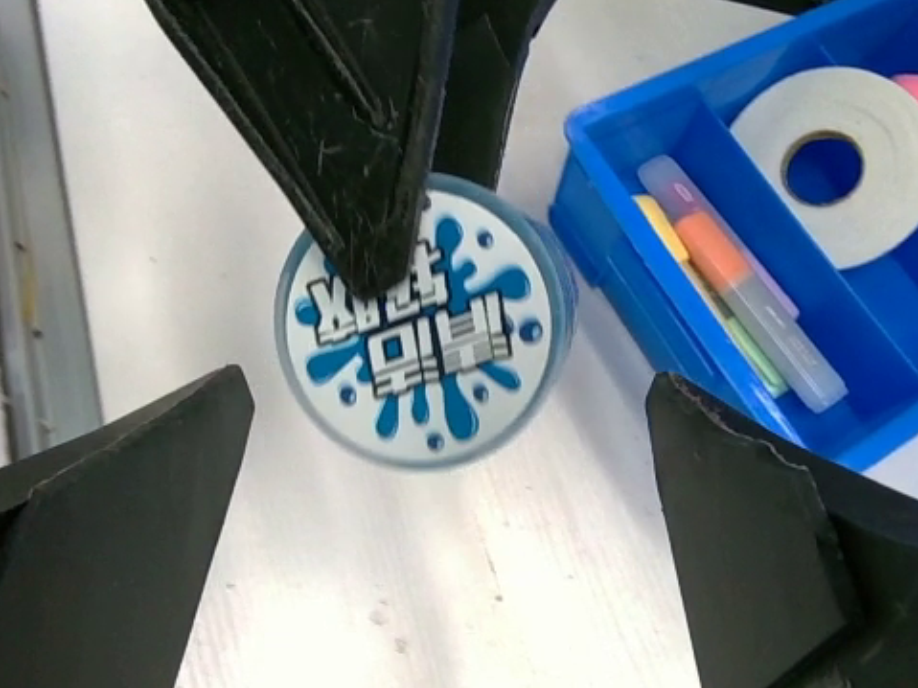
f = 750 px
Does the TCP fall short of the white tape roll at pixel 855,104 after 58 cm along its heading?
No
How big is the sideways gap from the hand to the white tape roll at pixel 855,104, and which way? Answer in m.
0.201 m to the right
